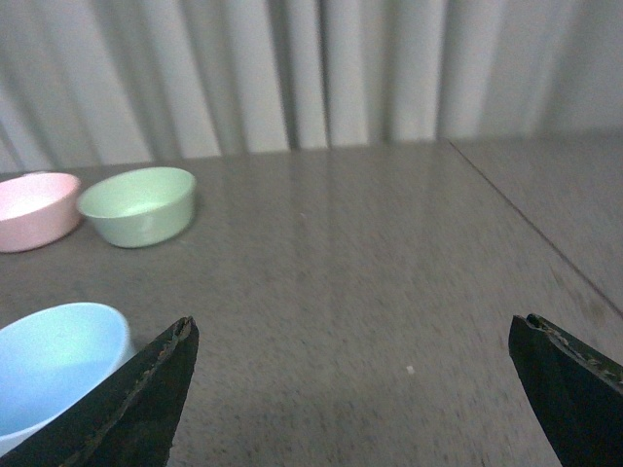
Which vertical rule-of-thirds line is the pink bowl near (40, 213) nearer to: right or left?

left

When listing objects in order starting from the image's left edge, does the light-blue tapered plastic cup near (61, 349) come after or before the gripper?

before

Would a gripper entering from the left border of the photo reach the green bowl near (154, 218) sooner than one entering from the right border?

yes

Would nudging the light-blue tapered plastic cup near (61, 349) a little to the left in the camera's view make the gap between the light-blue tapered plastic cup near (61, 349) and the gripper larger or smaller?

larger

